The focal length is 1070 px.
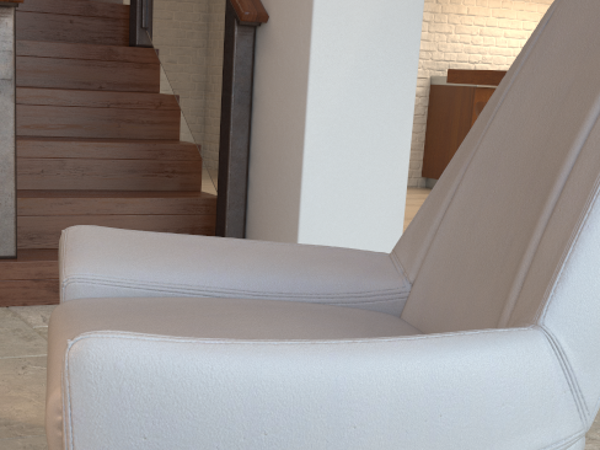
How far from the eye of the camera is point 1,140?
369 centimetres

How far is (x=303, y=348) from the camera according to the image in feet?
4.07

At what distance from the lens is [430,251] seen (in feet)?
6.36

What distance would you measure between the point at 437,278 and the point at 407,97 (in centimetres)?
216

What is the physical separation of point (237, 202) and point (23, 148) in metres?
0.85

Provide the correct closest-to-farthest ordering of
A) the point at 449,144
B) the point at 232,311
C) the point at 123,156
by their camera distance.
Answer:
the point at 232,311, the point at 123,156, the point at 449,144

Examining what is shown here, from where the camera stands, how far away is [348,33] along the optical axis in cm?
383

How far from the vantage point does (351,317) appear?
1893mm

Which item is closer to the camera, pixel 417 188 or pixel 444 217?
pixel 444 217

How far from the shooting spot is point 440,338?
4.39ft

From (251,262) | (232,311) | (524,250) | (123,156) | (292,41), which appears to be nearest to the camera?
(524,250)

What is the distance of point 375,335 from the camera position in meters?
1.76

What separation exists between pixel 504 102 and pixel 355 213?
6.74 ft

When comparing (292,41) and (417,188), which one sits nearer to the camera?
(292,41)

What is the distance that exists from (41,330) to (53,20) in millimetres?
1977

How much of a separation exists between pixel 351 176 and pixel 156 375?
279 centimetres

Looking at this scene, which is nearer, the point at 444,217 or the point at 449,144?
the point at 444,217

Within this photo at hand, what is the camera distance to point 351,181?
3.92 metres

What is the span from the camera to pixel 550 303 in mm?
1455

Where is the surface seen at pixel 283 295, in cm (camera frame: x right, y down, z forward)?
(-3, 13, 201)

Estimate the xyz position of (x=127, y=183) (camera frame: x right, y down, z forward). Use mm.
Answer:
(-704, -165, 4406)

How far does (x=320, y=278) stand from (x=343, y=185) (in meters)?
1.91

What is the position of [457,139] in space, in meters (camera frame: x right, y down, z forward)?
(1.26, -0.67, 8.90)
